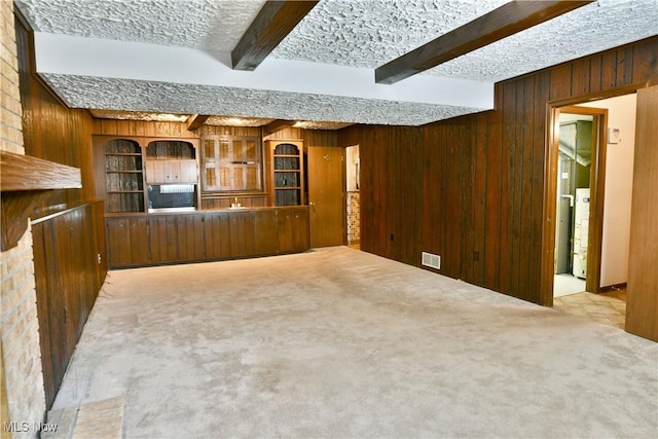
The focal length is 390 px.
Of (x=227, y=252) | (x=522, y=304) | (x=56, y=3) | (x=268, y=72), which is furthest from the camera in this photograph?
(x=227, y=252)

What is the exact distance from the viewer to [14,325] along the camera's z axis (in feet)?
5.69

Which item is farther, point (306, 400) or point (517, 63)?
point (517, 63)

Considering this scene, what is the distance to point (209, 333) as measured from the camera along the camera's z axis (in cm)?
338

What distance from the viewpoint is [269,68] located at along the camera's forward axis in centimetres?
330

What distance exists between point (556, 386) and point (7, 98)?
337 cm

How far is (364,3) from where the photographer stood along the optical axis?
2301 mm

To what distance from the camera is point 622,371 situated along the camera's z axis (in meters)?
2.60

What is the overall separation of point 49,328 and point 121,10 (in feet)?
6.40

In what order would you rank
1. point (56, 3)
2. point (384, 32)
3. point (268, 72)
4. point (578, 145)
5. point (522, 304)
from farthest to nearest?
1. point (578, 145)
2. point (522, 304)
3. point (268, 72)
4. point (384, 32)
5. point (56, 3)

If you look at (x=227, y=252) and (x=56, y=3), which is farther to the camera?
(x=227, y=252)

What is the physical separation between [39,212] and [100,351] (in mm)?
1228

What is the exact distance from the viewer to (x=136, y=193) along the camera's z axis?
263 inches

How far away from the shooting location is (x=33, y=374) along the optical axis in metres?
1.95

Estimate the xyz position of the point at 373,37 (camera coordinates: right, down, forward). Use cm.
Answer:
(32, -131, 284)

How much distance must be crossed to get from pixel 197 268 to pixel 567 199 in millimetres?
5307

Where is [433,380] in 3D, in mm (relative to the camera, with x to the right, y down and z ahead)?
(667, 1032, 2521)

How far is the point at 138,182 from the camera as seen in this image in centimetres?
669

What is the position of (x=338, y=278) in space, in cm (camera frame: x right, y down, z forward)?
(13, 79, 529)

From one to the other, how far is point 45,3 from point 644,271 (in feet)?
14.7

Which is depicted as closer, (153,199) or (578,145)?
(578,145)

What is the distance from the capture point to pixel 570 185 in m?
5.17

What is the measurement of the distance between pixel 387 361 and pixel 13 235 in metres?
2.29
